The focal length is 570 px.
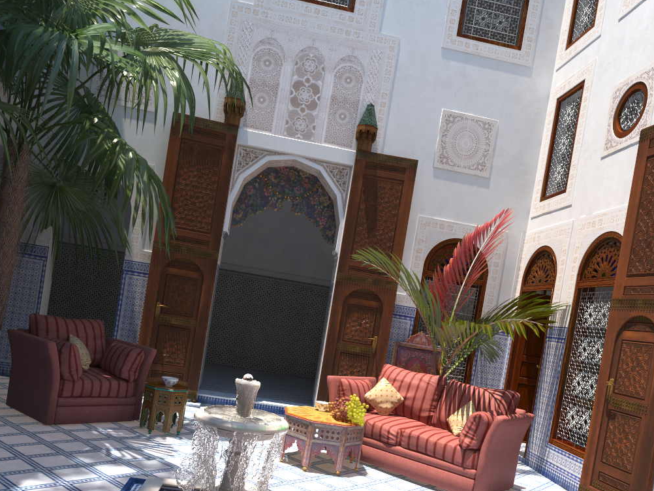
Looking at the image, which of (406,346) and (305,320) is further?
(305,320)

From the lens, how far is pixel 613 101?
4605mm

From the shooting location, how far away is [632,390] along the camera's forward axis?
3.44m

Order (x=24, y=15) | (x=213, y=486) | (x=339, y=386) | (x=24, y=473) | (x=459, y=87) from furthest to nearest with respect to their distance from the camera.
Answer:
(x=459, y=87) > (x=24, y=15) > (x=339, y=386) > (x=24, y=473) > (x=213, y=486)

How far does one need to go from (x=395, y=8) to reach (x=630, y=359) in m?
3.81

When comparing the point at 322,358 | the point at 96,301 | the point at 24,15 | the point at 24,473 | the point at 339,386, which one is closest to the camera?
the point at 24,473

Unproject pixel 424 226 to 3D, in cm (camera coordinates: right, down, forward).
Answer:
(92, -18, 550)

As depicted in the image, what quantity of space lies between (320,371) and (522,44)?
3.65 m

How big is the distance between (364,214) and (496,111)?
164cm

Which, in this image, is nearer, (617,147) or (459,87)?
(617,147)

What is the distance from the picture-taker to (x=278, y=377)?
24.4 feet

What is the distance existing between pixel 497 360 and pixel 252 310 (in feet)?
12.4

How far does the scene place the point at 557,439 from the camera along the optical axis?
4.33m

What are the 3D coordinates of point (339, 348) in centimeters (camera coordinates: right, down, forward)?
(12, 95, 521)

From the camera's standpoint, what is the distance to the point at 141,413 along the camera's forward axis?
12.5 feet

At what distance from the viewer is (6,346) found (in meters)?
4.95

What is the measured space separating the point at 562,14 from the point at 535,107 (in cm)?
92

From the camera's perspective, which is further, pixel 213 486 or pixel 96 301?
pixel 96 301

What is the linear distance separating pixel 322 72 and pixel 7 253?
3.13 m

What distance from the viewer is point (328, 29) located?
5.59 meters

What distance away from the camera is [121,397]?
152 inches

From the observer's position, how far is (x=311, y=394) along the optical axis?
20.5 ft

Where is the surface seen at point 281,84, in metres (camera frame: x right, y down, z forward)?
(-0.41, -1.44, 5.48)
